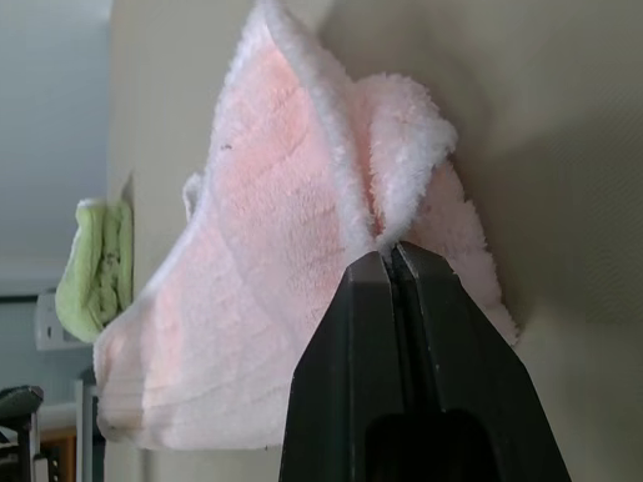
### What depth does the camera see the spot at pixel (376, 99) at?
11.7 cm

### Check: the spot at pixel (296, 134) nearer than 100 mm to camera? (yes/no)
No

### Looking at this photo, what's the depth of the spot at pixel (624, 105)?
8.1 cm

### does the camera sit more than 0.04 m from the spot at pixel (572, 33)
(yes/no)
Yes

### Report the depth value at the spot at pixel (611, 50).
8.3 cm

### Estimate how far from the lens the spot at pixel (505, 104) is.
10.1 cm

